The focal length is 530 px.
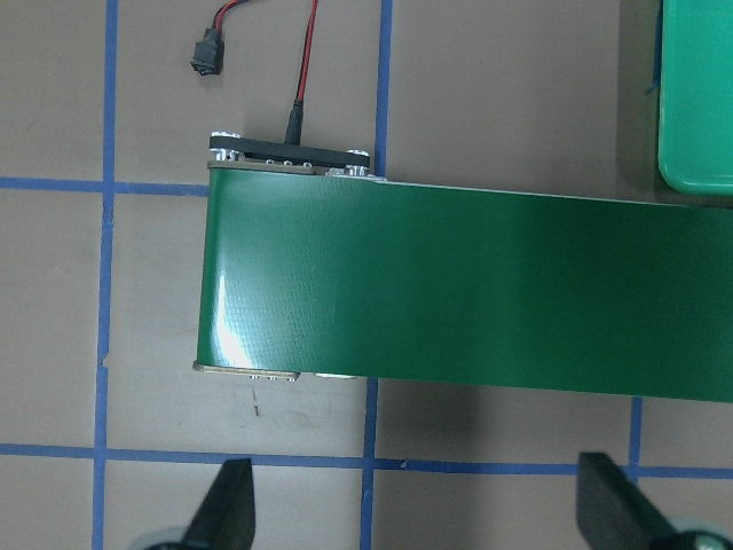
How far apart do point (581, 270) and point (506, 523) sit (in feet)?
0.80

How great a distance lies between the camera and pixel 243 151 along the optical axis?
40.6 centimetres

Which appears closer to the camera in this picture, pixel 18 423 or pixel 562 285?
pixel 562 285

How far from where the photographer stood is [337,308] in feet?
1.32

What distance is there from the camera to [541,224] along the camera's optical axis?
1.331 feet

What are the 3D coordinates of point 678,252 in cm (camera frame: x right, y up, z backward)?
(23.6, 1.6, -40.7)

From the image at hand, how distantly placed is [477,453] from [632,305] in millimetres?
188

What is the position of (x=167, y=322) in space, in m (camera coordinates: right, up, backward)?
(-0.182, -0.043, -0.474)

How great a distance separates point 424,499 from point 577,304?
22.5 cm

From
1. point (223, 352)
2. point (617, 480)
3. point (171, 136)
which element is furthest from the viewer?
point (171, 136)

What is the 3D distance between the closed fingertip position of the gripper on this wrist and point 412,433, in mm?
331

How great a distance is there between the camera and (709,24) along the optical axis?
0.47 meters

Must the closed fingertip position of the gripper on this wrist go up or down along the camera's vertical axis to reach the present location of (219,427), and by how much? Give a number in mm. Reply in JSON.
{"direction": "down", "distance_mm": 80}

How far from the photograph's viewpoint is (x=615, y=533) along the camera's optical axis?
0.398 feet

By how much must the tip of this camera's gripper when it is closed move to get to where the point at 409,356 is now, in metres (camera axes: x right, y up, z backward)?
(0.017, -0.005, -0.244)

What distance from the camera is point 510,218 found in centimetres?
40.5

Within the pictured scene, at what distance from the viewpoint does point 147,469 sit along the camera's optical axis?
478 mm

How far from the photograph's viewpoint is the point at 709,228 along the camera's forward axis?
40.7 cm

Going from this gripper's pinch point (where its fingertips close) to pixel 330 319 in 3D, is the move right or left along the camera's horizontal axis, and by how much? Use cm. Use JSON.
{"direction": "left", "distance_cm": 4.3}

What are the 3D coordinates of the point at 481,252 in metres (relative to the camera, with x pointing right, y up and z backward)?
(0.084, 0.016, -0.405)

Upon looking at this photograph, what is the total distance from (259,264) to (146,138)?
0.572ft

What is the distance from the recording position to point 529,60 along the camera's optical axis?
0.47 m

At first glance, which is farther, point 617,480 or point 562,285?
point 562,285

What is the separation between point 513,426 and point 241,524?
39.1 cm

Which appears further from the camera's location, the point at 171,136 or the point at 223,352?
the point at 171,136

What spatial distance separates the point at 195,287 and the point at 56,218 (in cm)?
13.7

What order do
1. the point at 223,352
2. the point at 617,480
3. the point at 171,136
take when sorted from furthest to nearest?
1. the point at 171,136
2. the point at 223,352
3. the point at 617,480
